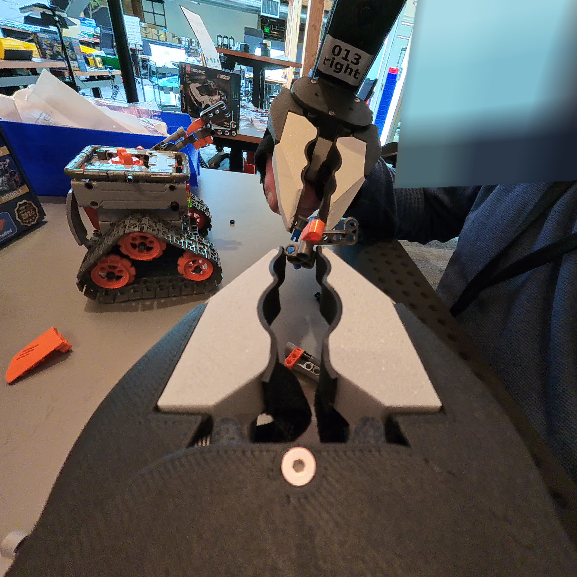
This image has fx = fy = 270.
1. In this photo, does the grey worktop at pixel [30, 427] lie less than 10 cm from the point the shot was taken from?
No
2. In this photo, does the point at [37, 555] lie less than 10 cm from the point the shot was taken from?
Yes
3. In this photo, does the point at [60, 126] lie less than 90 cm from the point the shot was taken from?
Yes
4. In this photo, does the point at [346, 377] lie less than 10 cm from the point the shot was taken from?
Yes
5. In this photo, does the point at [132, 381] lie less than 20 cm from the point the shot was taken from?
Yes
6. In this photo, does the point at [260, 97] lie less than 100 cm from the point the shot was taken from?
No
